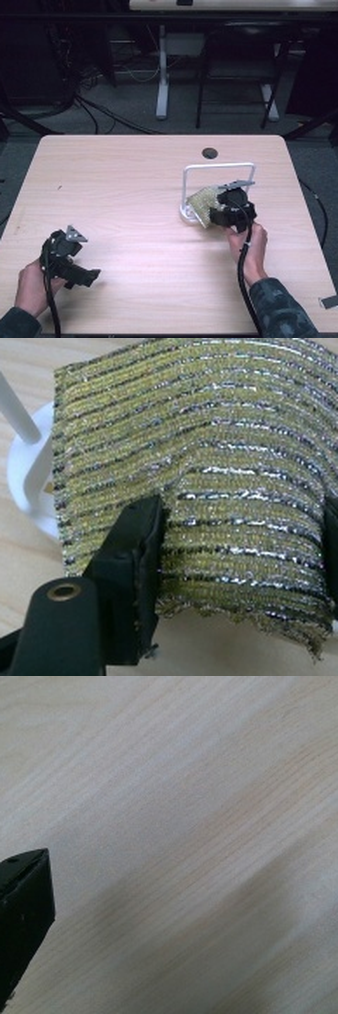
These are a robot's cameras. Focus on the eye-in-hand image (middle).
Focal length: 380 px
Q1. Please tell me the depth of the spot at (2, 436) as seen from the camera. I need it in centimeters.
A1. 19.6 centimeters or so.

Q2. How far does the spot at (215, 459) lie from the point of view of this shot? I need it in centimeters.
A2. Maybe 9.4 centimeters.

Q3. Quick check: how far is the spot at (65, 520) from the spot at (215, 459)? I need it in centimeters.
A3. I'd say 5.2 centimeters.

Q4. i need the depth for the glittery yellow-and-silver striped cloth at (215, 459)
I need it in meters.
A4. 0.094 meters.

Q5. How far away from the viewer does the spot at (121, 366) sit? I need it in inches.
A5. Somewhere near 4.9 inches.

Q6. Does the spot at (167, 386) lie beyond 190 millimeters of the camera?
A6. No

